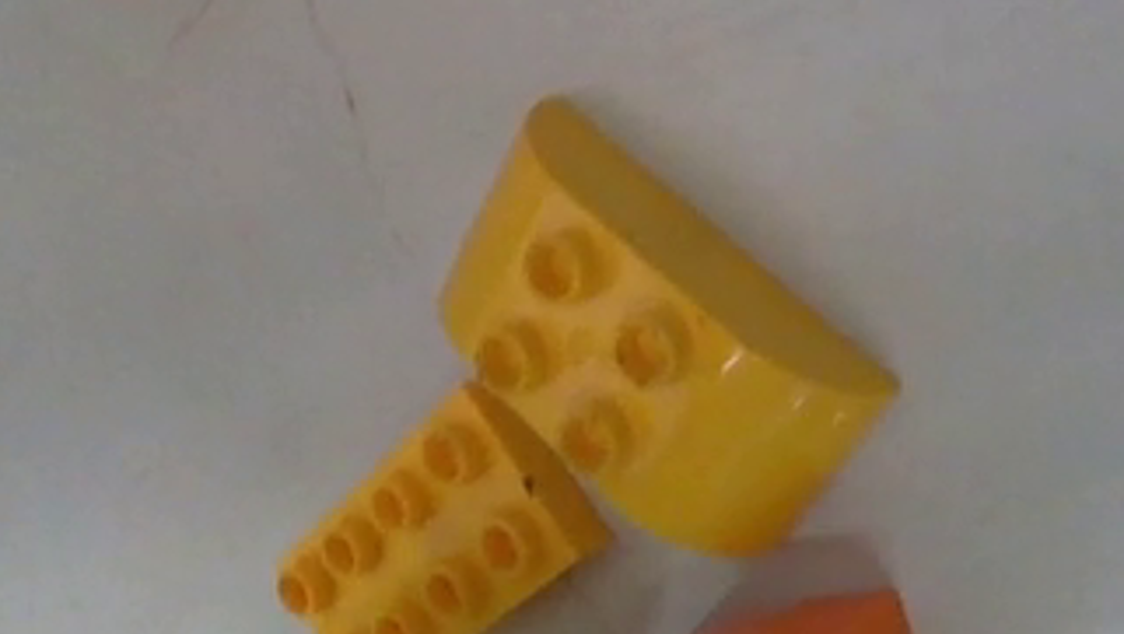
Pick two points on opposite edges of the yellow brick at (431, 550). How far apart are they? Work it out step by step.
Actual size: about 2.9 cm
Endpoints: (377, 474), (485, 625)
Size in the image = sqrt((485 - 377)^2 + (625 - 474)^2) = 186 px
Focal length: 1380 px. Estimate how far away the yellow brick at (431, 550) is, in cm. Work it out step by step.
Depth = focal length * actual size / size in the image = 1380 * 2.9 / 186 = 21.5 cm
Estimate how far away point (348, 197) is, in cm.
22.6
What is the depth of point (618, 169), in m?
0.184
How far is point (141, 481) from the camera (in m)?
0.282
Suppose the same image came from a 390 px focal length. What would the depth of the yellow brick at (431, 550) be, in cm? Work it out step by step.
Depth = focal length * actual size / size in the image = 390 * 2.9 / 186 = 6.1 cm
